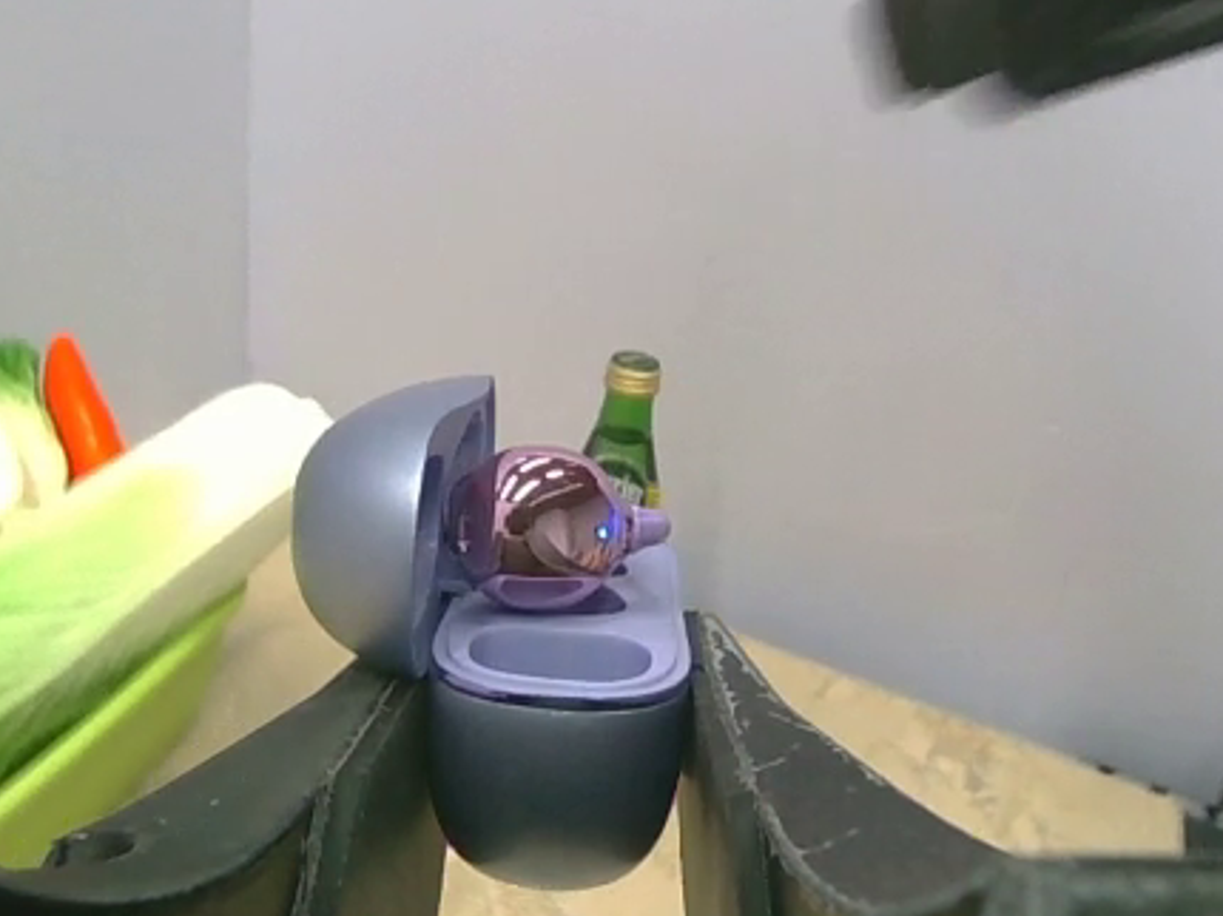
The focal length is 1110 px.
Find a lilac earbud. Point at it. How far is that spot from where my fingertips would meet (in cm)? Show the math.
Where the fingertips would meet: pixel (565, 644), depth ≈ 14.8 cm
Lilac earbud: pixel (541, 530), depth ≈ 12.1 cm
Ahead = object depth - fingertip depth = 12.1 - 14.8 = -2.7 cm
Right of the fingertips ≈ -0.1 cm
Down from the fingertips ≈ -1.7 cm
Straight-line distance = sqrt(ahead^2 + right^2 + down^2) = sqrt((-2.7)^2 + (-0.1)^2 + (-1.7)^2) = 3.2 cm
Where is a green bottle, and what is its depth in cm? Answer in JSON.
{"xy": [629, 411], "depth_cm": 56.7}
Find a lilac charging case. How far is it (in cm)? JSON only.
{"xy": [561, 709], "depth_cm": 10.4}
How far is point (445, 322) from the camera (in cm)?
77.2
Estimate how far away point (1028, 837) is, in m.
0.56
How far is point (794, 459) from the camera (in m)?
0.69
